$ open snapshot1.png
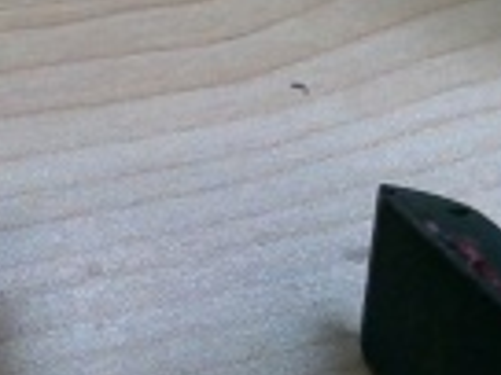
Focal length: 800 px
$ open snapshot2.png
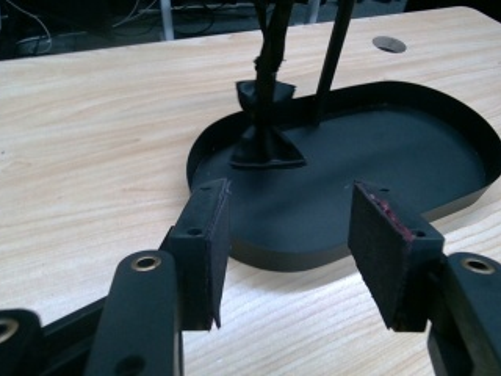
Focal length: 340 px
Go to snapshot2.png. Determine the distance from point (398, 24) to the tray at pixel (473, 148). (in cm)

Approximately 28.9 cm

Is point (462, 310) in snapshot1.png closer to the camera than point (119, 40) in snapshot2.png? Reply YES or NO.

YES

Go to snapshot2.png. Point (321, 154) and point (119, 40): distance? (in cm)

Approximately 163.9 cm

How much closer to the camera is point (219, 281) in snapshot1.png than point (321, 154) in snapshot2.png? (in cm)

20.9 cm

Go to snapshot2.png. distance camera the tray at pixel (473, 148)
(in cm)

Approximately 34.2 cm

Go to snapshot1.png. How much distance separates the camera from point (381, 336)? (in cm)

Approximately 9.9 cm

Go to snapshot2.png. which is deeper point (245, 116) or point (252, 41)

Point (252, 41)

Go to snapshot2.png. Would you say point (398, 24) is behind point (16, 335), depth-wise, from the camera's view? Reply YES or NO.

YES

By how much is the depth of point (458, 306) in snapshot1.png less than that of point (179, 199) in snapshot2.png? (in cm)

20.0 cm

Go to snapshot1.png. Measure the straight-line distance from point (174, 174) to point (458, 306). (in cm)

Approximately 5.3 cm

